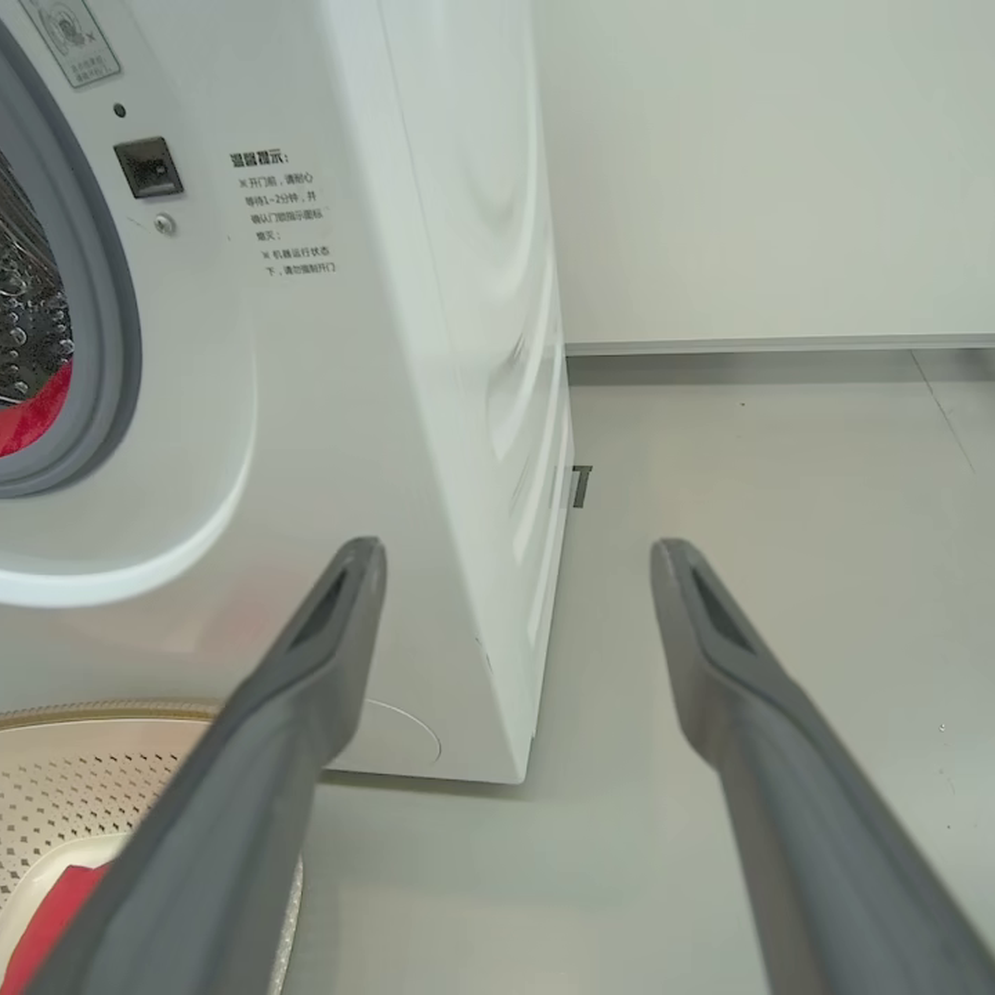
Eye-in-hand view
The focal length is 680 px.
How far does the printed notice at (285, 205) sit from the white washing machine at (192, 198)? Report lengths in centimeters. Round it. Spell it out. four centimetres
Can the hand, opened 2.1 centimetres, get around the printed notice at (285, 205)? no
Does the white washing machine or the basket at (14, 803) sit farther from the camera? the basket
